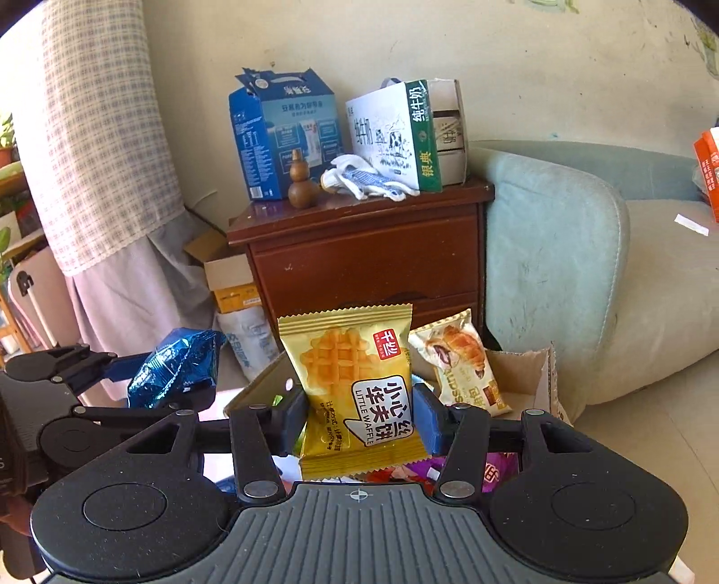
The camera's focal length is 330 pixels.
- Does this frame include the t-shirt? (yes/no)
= no
- Find a yellow waffle packet. Give the pixel, then the depth in millimetres. If it isn't there, say 'skip'.
= 354,395, 124 mm
- Locate a blue bag and estimate the distance from the camera (millimetres). If it isn't there, say 'skip'.
= 175,367, 194 mm
